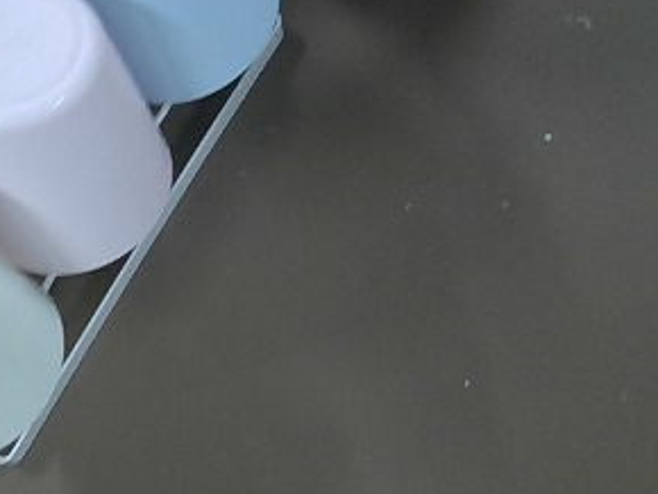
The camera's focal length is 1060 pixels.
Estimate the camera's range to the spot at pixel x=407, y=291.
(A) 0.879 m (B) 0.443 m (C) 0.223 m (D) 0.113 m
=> B
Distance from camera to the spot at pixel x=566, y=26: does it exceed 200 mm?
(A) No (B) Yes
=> B
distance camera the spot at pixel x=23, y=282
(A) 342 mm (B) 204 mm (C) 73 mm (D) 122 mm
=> A
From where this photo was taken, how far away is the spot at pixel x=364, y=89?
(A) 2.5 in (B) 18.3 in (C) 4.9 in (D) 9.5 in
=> B
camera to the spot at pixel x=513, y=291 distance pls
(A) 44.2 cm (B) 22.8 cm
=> A
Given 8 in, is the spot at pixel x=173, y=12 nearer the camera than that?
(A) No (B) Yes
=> A
